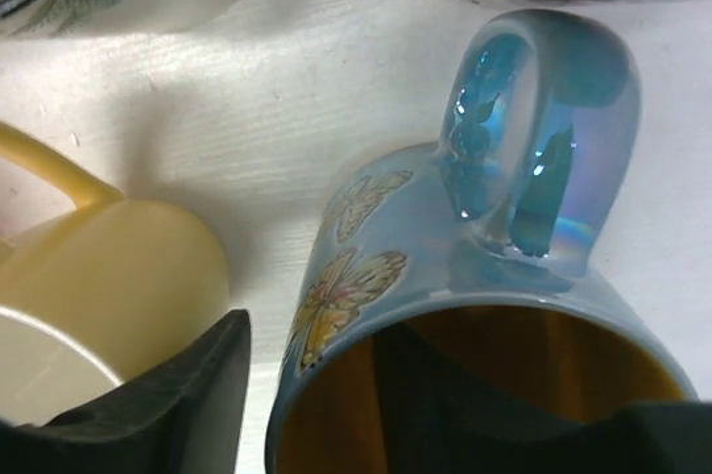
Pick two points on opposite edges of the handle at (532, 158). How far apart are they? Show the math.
Physical size: about 4.6 cm
Opposite edges: (508, 254), (568, 15)
Size in the image = sqrt((568 - 508)^2 + (254 - 15)^2) = 246 px
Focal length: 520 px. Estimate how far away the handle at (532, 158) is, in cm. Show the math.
Distance from the camera = focal length * physical size / size in the image = 520 * 4.6 / 246 = 9.7 cm
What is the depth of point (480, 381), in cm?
9.3
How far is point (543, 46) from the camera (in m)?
0.091
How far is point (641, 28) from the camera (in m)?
0.165
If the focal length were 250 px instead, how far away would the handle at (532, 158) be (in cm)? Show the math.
Distance from the camera = focal length * physical size / size in the image = 250 * 4.6 / 246 = 4.7 cm
